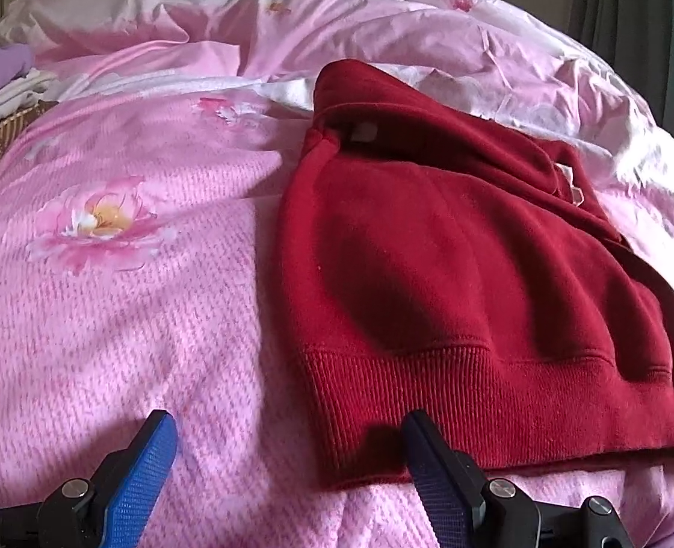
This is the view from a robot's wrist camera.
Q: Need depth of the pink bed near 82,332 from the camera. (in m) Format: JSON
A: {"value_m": 0.118}
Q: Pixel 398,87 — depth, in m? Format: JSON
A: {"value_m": 0.308}
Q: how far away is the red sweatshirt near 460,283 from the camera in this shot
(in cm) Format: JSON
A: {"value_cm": 15.8}
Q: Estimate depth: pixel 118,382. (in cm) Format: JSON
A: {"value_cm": 11.0}
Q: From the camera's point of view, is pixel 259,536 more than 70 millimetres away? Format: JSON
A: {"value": true}
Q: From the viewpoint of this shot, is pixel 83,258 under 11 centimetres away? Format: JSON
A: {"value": false}
